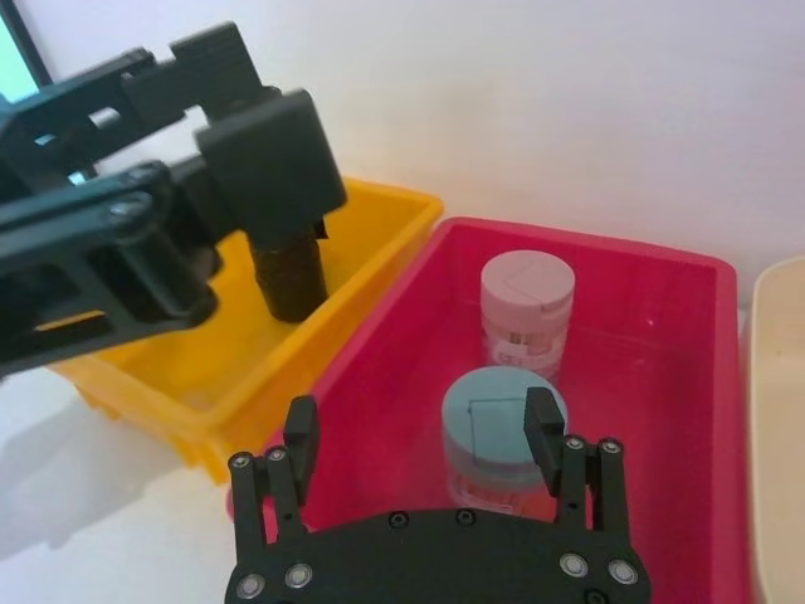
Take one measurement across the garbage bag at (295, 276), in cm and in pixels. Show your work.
True size ≈ 4.8 cm
Edges: (258, 284), (323, 271)
Apparent size = √((323 − 258)² + (284 − 271)²) = 66 px
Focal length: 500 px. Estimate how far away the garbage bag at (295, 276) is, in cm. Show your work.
Distance = focal length × true size ÷ apparent size = 500 × 4.8 ÷ 66 = 36.4 cm
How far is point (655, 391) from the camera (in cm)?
29.7
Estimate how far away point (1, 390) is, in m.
0.349
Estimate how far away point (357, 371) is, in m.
0.258
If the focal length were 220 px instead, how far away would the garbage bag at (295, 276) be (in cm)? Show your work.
Distance = focal length × true size ÷ apparent size = 220 × 4.8 ÷ 66 = 16.0 cm
